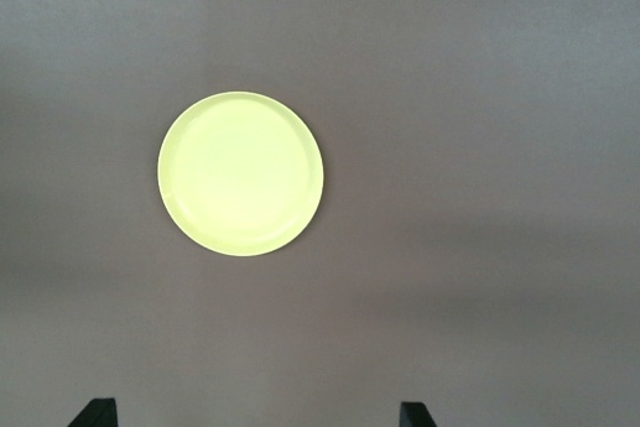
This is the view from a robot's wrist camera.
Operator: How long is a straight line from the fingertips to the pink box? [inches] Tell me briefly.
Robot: I can't tell, because I don't see any pink box.
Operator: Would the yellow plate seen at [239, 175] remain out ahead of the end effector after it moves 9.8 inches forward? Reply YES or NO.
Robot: YES
